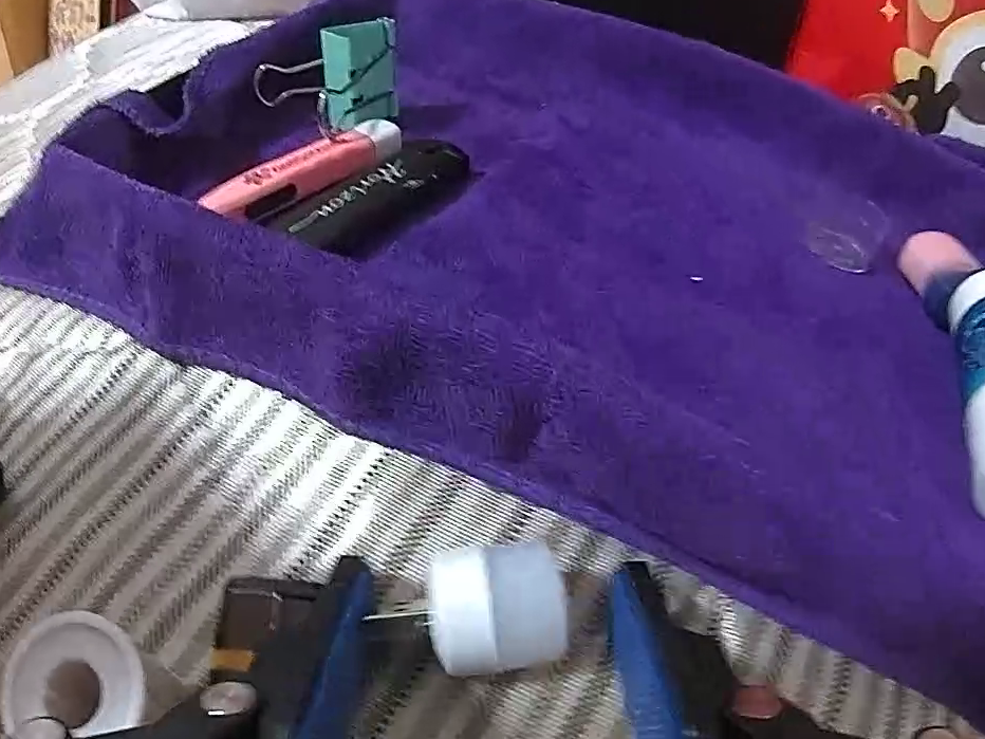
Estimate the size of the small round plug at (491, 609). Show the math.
Real size ≈ 2.5 cm
Opposite edges: (427, 616), (572, 602)
Size in the image = √((572 − 427)² + (616 − 602)²) = 146 px
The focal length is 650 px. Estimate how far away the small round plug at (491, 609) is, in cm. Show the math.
Depth = focal length × real size ÷ size in the image = 650 × 2.5 ÷ 146 = 11.1 cm
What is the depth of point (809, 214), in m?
0.212
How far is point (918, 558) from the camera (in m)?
0.094
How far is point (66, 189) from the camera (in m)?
0.157
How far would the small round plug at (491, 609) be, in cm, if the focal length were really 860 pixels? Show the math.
Depth = focal length × real size ÷ size in the image = 860 × 2.5 ÷ 146 = 14.7 cm
